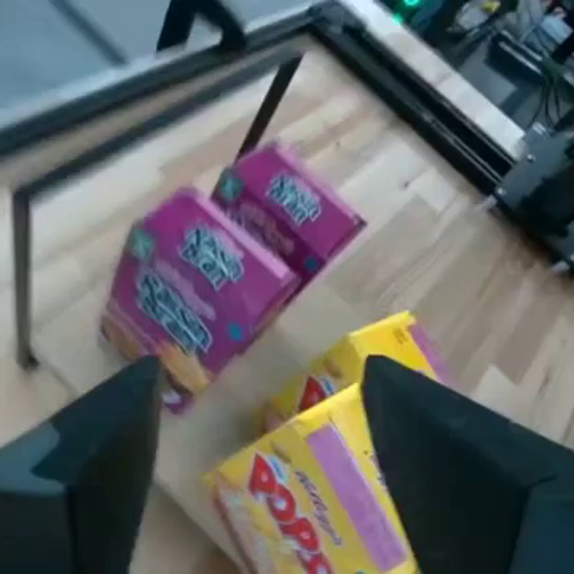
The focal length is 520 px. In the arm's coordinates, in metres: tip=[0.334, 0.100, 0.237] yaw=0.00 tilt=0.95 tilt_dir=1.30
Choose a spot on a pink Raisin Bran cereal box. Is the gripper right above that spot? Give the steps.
Pink Raisin Bran cereal box: at (204, 286)
Spot straight below the gripper: (97, 527)
Offset right in the image: about 0.016 m
Offset up in the image: about 0.084 m
Image right, in the arm's axes = (cos(yaw), sin(yaw)) = (cos(0.00), sin(0.00)) = (1.000, 0.000)
Image up, in the arm's axes = (-sin(yaw), cos(yaw)) = (0.000, 1.000)
Move = offset right * image right + offset up * image up = 0.016 * (1.000, 0.000) + 0.084 * (0.000, 1.000) = (0.016, 0.084) m
New position = tip + move = (0.334, 0.100) + (0.016, 0.084) = (0.350, 0.184) m
Length of the move = sqrt(0.016^2 + 0.084^2) = 0.086 m
Lined up (within 0.02 m)? 0.086 >= 0.02, so no
